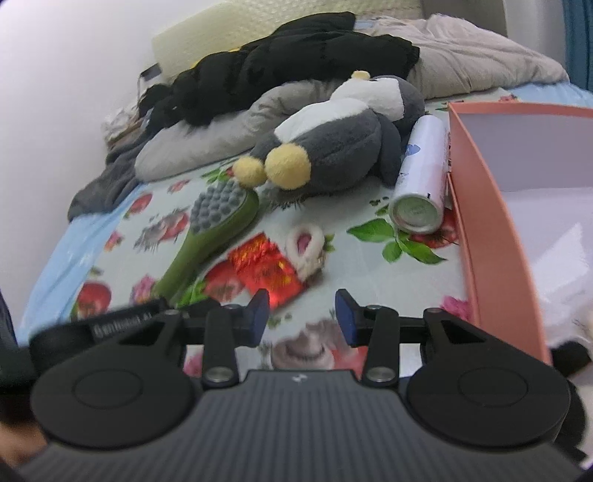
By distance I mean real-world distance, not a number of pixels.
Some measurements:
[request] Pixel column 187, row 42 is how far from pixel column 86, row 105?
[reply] 0.80 m
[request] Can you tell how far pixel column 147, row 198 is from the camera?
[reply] 0.54 m
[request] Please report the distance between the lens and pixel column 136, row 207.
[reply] 0.53 m
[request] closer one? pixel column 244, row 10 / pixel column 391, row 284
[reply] Pixel column 391, row 284
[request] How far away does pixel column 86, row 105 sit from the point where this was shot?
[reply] 1.25 m
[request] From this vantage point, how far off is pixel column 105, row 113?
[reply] 1.41 m
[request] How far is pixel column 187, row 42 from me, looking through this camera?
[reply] 1.41 m
